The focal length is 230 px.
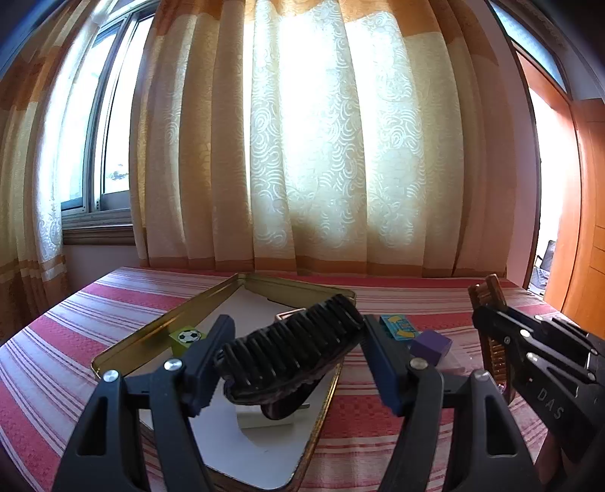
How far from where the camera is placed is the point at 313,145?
0.450 metres

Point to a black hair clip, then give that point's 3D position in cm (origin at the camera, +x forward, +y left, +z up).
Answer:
[291, 352], at (8.6, 0.2, -3.7)

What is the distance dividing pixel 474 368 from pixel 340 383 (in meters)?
0.182

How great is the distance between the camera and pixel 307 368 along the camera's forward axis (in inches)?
3.29

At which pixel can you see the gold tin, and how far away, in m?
[151, 333], 0.208 m

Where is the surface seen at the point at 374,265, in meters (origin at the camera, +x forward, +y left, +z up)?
(0.524, -0.185, -0.015)

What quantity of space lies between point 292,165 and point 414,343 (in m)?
0.424

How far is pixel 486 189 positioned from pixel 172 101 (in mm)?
796

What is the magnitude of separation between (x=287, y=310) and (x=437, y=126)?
0.540 meters

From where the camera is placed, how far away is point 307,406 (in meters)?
0.170

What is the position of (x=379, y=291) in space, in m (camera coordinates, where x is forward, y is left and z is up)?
(0.445, -0.168, -0.067)

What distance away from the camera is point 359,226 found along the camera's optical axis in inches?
18.73

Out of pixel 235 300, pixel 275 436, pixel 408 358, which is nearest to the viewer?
pixel 408 358

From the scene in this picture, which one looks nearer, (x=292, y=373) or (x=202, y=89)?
(x=292, y=373)

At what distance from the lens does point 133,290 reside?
38.5cm

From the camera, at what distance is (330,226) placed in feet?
1.593

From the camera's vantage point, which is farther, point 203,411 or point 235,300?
point 235,300

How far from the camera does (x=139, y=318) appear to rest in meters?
0.295

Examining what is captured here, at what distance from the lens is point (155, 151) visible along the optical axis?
41.5cm

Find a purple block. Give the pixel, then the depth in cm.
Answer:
(431, 346), 19.9 cm
